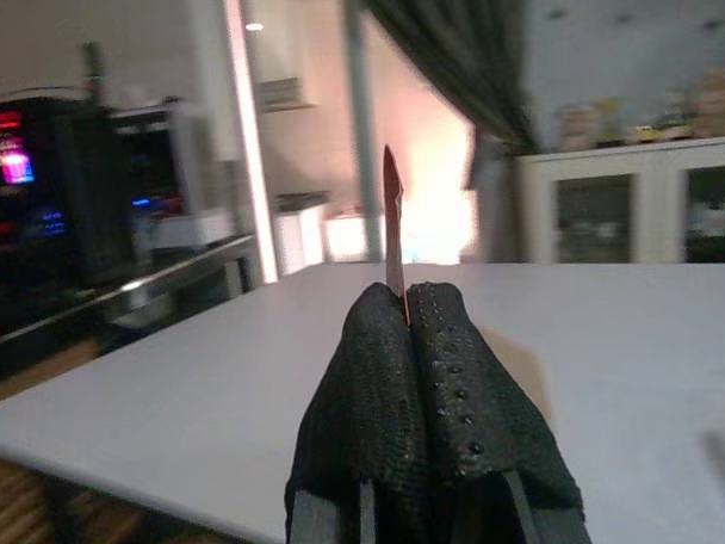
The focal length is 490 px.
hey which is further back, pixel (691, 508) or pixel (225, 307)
Pixel (225, 307).
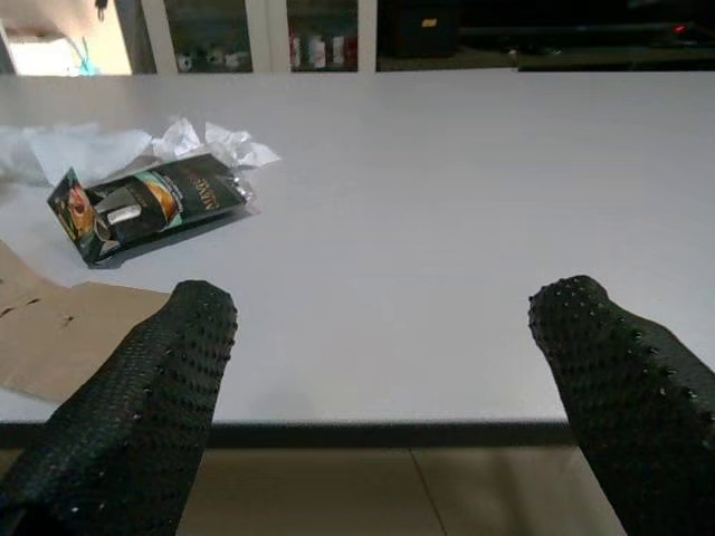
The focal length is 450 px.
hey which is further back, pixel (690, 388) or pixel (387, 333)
Pixel (387, 333).
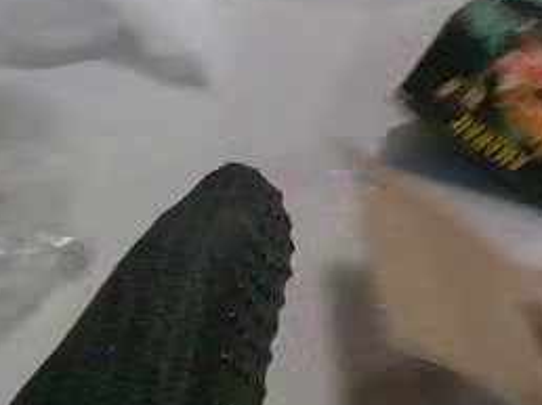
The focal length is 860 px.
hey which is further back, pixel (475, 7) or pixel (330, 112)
Pixel (330, 112).
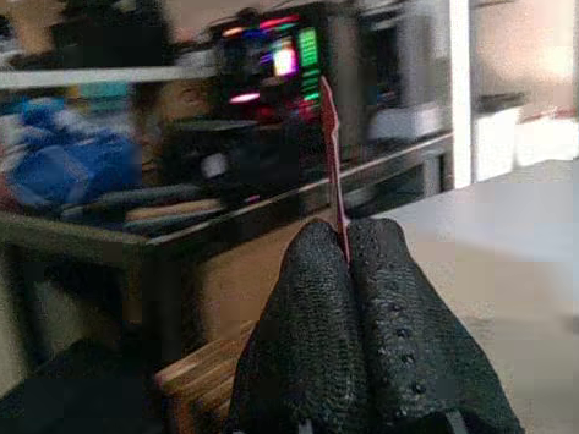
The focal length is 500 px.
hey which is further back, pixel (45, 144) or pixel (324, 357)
Pixel (45, 144).
